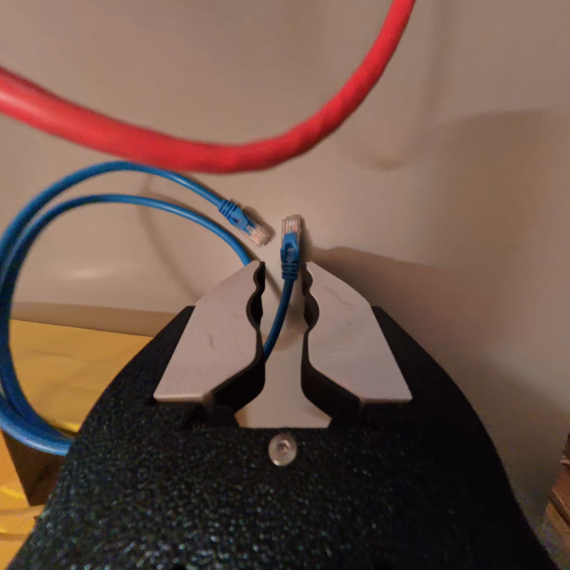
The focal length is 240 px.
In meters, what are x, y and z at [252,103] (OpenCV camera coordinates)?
(-0.020, -0.112, 0.147)

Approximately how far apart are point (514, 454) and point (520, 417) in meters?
0.029

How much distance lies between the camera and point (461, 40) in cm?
11.5

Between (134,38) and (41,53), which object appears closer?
(134,38)

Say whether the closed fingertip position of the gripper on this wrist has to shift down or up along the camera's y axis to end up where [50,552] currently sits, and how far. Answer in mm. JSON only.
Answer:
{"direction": "down", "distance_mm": 55}

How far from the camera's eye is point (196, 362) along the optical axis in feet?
0.233

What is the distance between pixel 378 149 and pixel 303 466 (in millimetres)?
151

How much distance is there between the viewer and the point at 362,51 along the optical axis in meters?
0.126

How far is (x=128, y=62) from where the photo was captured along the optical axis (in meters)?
0.162

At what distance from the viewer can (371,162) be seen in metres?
0.138

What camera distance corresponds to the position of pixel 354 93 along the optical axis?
5.8cm

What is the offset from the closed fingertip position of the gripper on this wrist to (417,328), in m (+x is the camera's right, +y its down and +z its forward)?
(0.086, 0.039, 0.011)

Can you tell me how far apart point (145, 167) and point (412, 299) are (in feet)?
0.671

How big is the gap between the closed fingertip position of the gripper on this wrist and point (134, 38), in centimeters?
18.1

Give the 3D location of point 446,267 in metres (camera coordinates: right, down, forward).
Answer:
(0.095, -0.010, 0.141)

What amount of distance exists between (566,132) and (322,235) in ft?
0.404

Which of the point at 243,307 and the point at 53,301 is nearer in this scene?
the point at 243,307

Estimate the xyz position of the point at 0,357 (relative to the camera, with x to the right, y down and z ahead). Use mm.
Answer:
(-127, 32, 107)

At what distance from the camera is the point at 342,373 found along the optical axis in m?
0.069

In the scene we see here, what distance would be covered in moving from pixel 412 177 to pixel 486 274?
0.227ft

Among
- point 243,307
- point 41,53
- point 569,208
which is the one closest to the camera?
point 243,307

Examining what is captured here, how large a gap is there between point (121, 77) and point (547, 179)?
265 mm

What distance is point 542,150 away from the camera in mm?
116

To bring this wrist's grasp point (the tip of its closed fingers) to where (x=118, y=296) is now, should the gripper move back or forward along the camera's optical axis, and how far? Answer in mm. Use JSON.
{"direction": "forward", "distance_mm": 77}

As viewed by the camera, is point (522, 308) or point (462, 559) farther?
point (522, 308)

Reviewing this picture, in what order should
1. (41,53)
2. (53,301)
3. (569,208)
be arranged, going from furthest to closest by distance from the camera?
(53,301)
(41,53)
(569,208)

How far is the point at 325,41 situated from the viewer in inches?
5.10
